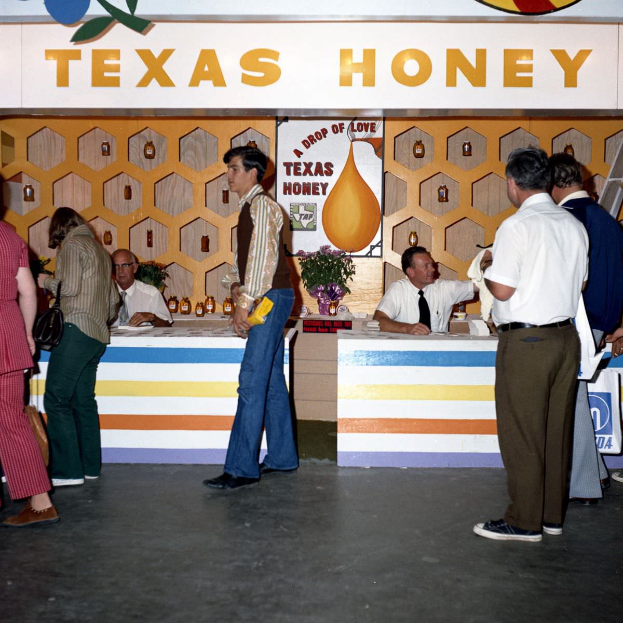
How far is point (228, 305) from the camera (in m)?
6.195
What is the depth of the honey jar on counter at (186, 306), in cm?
619.1
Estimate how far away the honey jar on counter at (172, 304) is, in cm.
635.9
